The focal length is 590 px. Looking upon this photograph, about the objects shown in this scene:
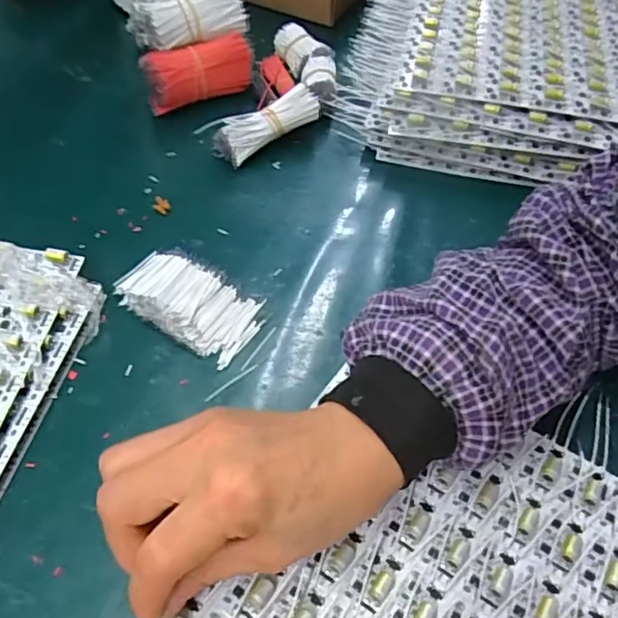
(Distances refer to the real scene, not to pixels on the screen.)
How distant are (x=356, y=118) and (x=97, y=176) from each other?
21.6cm

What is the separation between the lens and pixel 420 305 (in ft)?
1.003

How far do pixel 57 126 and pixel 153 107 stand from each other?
8.3 cm

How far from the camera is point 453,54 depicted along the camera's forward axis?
493 mm

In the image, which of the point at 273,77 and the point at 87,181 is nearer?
the point at 87,181

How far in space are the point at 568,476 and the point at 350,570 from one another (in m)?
0.131

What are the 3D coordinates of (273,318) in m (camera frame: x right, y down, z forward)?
(-0.023, 0.006, 0.383)

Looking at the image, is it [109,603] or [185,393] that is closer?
[109,603]

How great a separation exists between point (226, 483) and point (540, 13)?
0.527 meters

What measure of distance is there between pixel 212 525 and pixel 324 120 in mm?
372

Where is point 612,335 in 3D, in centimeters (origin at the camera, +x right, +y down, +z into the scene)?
(16.5, 1.4, 32.0)

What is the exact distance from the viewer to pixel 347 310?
1.279ft

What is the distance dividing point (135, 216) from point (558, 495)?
332 millimetres

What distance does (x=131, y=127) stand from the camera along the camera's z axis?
509 millimetres

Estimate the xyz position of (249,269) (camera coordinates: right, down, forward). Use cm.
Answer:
(-4.1, -2.7, 40.7)

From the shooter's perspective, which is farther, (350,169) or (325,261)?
(350,169)

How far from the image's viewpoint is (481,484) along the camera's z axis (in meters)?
0.310

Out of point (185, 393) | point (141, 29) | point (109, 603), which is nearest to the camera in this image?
point (109, 603)

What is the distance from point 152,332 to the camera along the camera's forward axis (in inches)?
14.55

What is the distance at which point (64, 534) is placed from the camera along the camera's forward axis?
28.8 cm

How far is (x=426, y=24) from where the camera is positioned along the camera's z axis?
52.0 cm

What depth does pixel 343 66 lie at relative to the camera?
1.670 ft

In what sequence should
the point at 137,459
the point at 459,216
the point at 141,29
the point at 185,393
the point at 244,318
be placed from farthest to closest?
the point at 141,29 → the point at 459,216 → the point at 244,318 → the point at 185,393 → the point at 137,459
